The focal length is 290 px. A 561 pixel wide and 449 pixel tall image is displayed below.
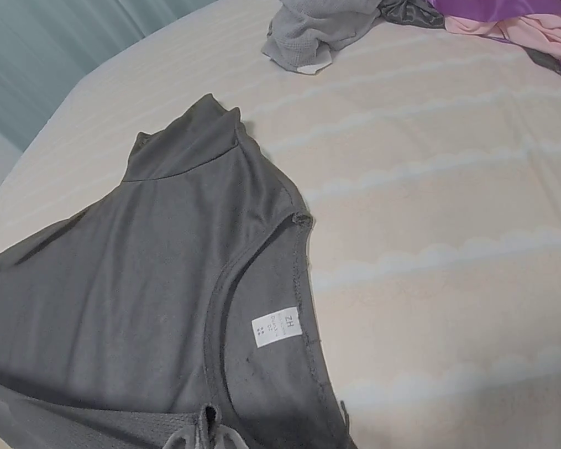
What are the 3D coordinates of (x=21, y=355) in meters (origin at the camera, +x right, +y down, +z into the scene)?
(-0.296, 0.144, 0.218)

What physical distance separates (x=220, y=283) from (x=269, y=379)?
79 mm

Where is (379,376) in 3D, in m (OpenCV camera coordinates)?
(0.060, 0.082, 0.149)

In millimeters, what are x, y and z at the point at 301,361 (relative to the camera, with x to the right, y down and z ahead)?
(16, 81, 163)

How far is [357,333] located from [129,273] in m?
0.20

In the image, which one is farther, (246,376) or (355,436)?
(246,376)

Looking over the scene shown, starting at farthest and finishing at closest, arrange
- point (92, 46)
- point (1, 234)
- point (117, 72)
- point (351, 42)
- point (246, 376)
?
point (92, 46) > point (117, 72) > point (1, 234) > point (351, 42) > point (246, 376)

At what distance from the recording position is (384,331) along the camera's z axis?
0.541 feet

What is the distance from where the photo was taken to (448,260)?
0.18 metres

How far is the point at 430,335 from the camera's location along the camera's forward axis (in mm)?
156

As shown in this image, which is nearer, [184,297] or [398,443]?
[398,443]

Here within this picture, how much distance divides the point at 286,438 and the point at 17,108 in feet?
8.63

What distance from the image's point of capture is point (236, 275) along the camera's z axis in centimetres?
20.9

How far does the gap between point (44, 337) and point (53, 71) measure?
201.9cm

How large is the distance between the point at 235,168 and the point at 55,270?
0.26 m

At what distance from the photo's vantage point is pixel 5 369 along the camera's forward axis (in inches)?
8.29

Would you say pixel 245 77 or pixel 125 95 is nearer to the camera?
pixel 245 77

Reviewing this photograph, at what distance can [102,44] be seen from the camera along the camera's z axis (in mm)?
1339

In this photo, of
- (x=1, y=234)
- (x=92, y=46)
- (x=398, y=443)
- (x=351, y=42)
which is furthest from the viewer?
(x=92, y=46)

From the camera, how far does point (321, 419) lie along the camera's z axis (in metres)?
0.14

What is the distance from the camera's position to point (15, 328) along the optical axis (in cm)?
24.8

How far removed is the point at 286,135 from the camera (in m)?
0.30

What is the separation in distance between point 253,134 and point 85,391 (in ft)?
1.01
